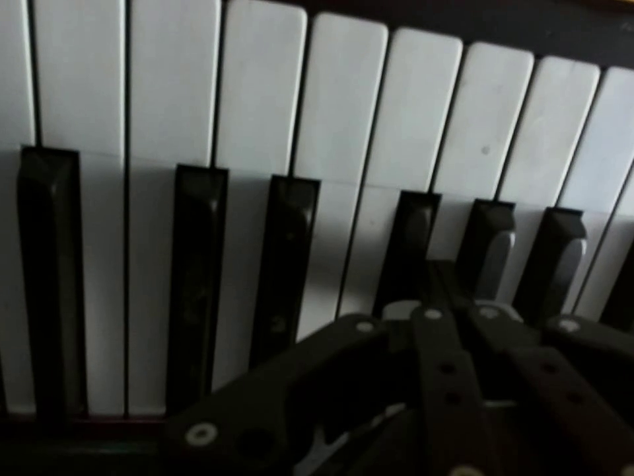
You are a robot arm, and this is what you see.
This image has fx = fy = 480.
Input: Which is closer: pixel [48, 183], pixel [74, 422]? Answer in a sentence.
Output: Between pixel [48, 183] and pixel [74, 422], the lens is nearest to pixel [48, 183].
Input: What is the depth value of pixel [352, 135]? Tell me briefly.
Output: From the lens, pixel [352, 135] is about 14.7 centimetres away.
Input: Hey, which is nearer the camera, pixel [599, 90] or pixel [279, 406]? Answer in a sentence.
Output: Weighing pixel [599, 90] against pixel [279, 406] for camera distance, the nearer is pixel [279, 406].
Input: How far are pixel [48, 183] and pixel [352, 135] from each other? Tell me briefly.
Output: The straight-line distance between pixel [48, 183] and pixel [352, 135] is 8.6 centimetres.
Input: Tell me the distance between the camera and pixel [8, 367]. Tell me briefly.
Output: Along the camera's viewing axis, pixel [8, 367] is 16.3 centimetres out.
Input: Work out how far pixel [353, 271] is from the camera's viewpoint. Tell me briefly.
Output: Pixel [353, 271] is at a depth of 16.4 centimetres.
